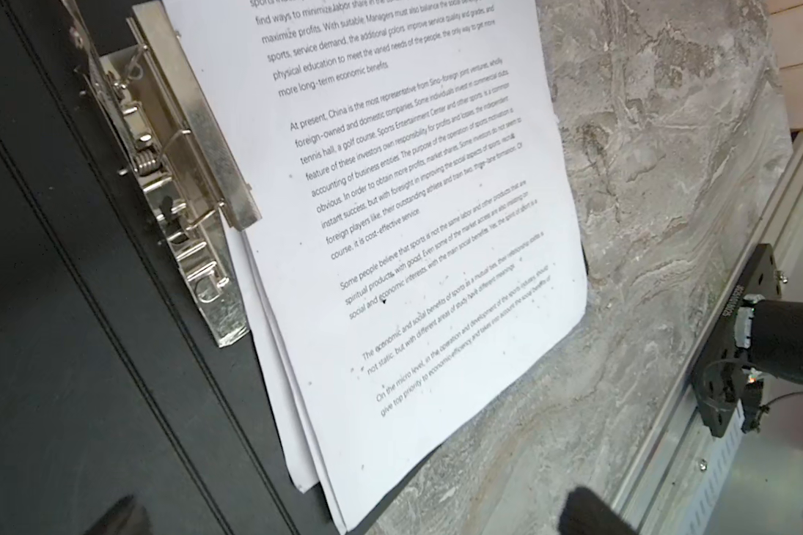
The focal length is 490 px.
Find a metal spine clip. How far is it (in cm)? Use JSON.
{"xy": [141, 82], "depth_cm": 15.6}
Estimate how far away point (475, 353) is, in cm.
25.9
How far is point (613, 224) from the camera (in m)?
0.343
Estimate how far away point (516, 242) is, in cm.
27.9
